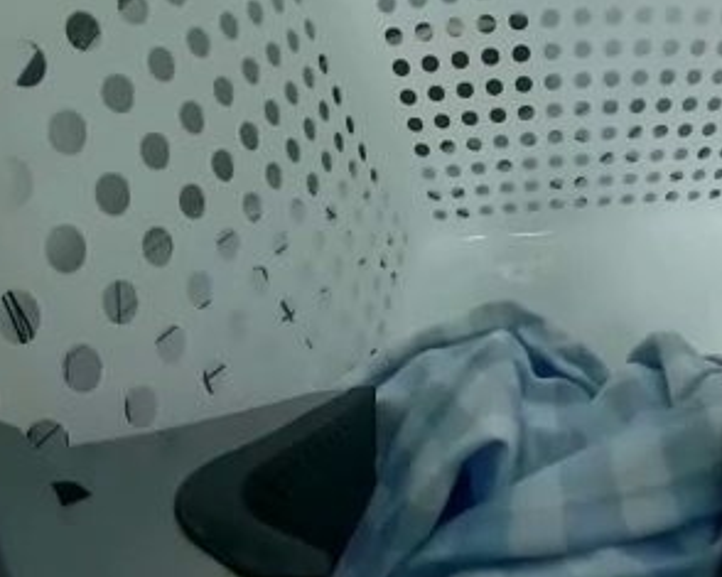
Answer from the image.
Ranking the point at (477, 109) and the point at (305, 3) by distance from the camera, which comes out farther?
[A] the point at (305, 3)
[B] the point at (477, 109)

B

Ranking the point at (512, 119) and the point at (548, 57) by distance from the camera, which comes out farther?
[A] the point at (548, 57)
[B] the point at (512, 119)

B

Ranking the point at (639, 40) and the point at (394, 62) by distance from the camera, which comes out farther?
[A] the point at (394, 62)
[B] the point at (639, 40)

A

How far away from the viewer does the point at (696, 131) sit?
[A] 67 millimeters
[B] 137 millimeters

B

